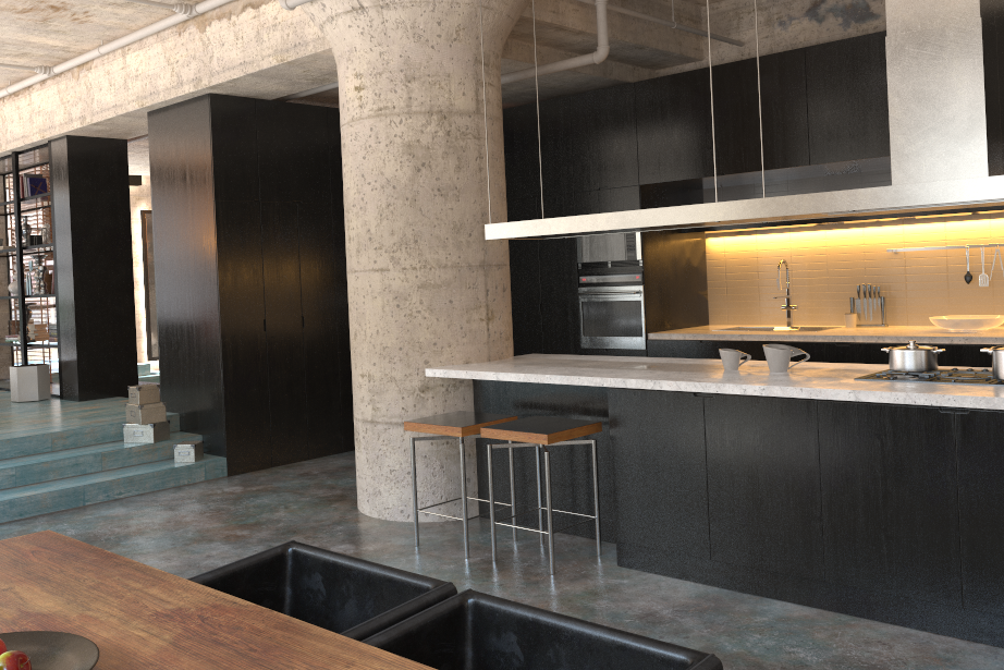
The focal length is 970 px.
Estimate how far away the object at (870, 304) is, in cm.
755.1
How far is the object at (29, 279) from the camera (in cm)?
1105.2
